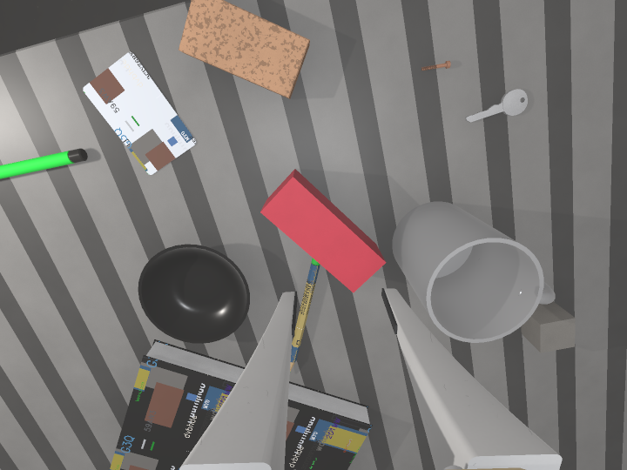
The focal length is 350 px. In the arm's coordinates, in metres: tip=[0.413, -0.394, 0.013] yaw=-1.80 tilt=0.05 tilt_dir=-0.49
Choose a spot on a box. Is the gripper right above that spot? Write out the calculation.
Box: pixel (244, 45)
Where the gripper would land: (328, 228)
Gap right in the picture ≈ -0.058 m
Gap up in the picture ≈ 0.139 m
Picture right, in the arm's axes = (cos(yaw), sin(yaw)) = (cos(-1.80), sin(-1.80)) = (-0.227, -0.974)
Picture up, in the arm's axes = (-sin(yaw), cos(yaw)) = (0.974, -0.227)
Move = gap right × picture right + gap up × picture up = -0.058 × (-0.227, -0.974) + 0.139 × (0.974, -0.227) = (0.149, 0.025) m
Goal = tip + move = (0.413, -0.394) + (0.149, 0.025) = (0.562, -0.369) m
Distance to move = √(0.149² + 0.025²) = 0.151 m
Lined up (within 0.02 m)? 0.151 ≥ 0.02, so no
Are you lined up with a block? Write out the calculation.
Block: pixel (323, 231)
Where the gripper would land: (328, 228)
Gap right in the picture ≈ -0.005 m
Gap up in the picture ≈ -0.002 m
Picture right, in the arm's axes = (cos(yaw), sin(yaw)) = (cos(-1.80), sin(-1.80)) = (-0.227, -0.974)
Picture up, in the arm's axes = (-sin(yaw), cos(yaw)) = (0.974, -0.227)
Move = gap right × picture right + gap up × picture up = -0.005 × (-0.227, -0.974) + (-0.002) × (0.974, -0.227) = (-0.001, 0.005) m
Goal = tip + move = (0.413, -0.394) + (-0.001, 0.005) = (0.412, -0.389) m
Distance to move = √((-0.001)² + 0.005²) = 0.005 m
Lined up (within 0.02 m)? 0.005 < 0.02, so yes
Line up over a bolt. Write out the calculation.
Bolt: pixel (436, 66)
Where the gripper would land: (328, 228)
Gap right in the picture ≈ 0.094 m
Gap up in the picture ≈ 0.122 m
Picture right, in the arm's axes = (cos(yaw), sin(yaw)) = (cos(-1.80), sin(-1.80)) = (-0.227, -0.974)
Picture up, in the arm's axes = (-sin(yaw), cos(yaw)) = (0.974, -0.227)
Move = gap right × picture right + gap up × picture up = 0.094 × (-0.227, -0.974) + 0.122 × (0.974, -0.227) = (0.097, -0.119) m
Goal = tip + move = (0.413, -0.394) + (0.097, -0.119) = (0.510, -0.513) m
Distance to move = √(0.097² + (-0.119)²) = 0.154 m
Already lined up (within 0.02 m)? 0.154 ≥ 0.02, so no
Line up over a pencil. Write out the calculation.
Pencil: pixel (304, 310)
Where the gripper would land: (328, 228)
Gap right in the picture ≈ -0.025 m
Gap up in the picture ≈ -0.096 m
Picture right, in the arm's axes = (cos(yaw), sin(yaw)) = (cos(-1.80), sin(-1.80)) = (-0.227, -0.974)
Picture up, in the arm's axes = (-sin(yaw), cos(yaw)) = (0.974, -0.227)
Move = gap right × picture right + gap up × picture up = -0.025 × (-0.227, -0.974) + (-0.096) × (0.974, -0.227) = (-0.088, 0.046) m
Goal = tip + move = (0.413, -0.394) + (-0.088, 0.046) = (0.325, -0.348) m
Distance to move = √((-0.088)² + 0.046²) = 0.099 m
Already lined up (within 0.02 m)? 0.099 ≥ 0.02, so no
